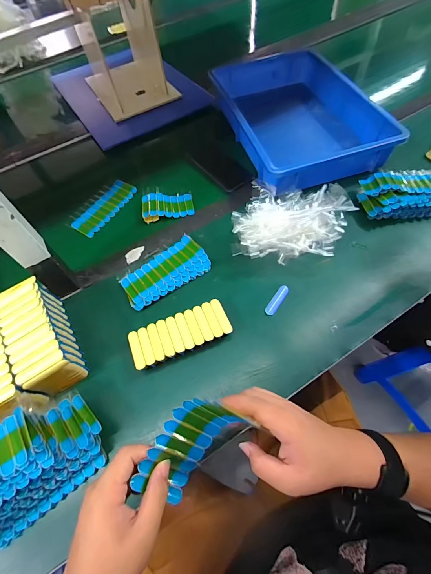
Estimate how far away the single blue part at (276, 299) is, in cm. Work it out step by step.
Endpoints: (287, 286), (267, 315)
True size ≈ 6.0 cm
Size in the image = √((287 - 267)² + (315 - 286)²) = 35 px
Focal length ≈ 290 px
Depth = focal length · true size / size in the image = 290 · 6.0 / 35 = 49.7 cm
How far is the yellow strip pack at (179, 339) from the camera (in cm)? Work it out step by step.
Endpoints: (131, 353), (226, 314)
True size ≈ 16.1 cm
Size in the image = √((226 - 131)² + (353 - 314)²) = 103 px
Depth = focal length · true size / size in the image = 290 · 16.1 / 103 = 45.3 cm
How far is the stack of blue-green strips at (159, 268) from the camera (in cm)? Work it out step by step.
Endpoints: (127, 297), (204, 249)
True size ≈ 16.1 cm
Size in the image = √((204 - 127)² + (297 - 249)²) = 91 px
Depth = focal length · true size / size in the image = 290 · 16.1 / 91 = 51.3 cm
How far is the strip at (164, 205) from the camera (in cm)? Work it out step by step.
Endpoints: (141, 205), (194, 206)
True size ≈ 10.9 cm
Size in the image = √((194 - 141)² + (206 - 205)²) = 53 px
Depth = focal length · true size / size in the image = 290 · 10.9 / 53 = 59.6 cm
